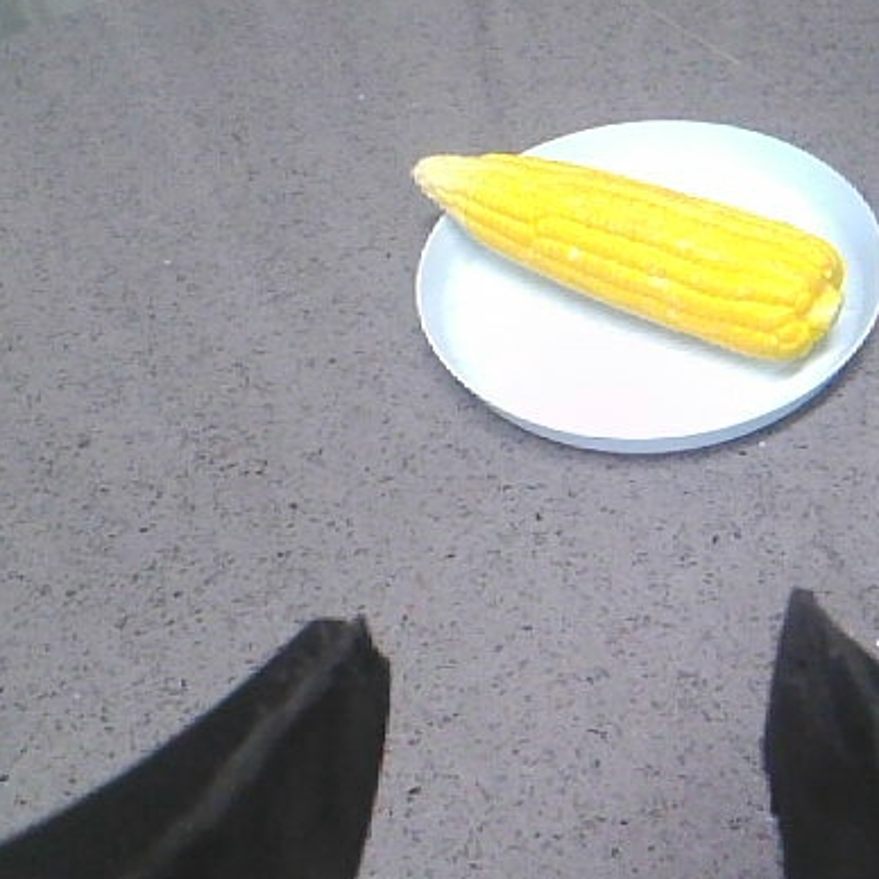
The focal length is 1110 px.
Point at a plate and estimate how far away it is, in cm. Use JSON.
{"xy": [592, 377], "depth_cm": 42.0}
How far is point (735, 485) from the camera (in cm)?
38.7
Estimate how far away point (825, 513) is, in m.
0.376
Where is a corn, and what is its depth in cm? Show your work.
Pixel: (714, 270)
Edge pixels: (605, 302), (644, 184)
Size in pixels = √((644 − 605)² + (302 − 184)²) = 124 px
Real size ≈ 4.6 cm
Distance = focal length × real size ÷ size in pixels = 1110 × 4.6 ÷ 124 = 41.2 cm
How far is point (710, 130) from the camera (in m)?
0.487
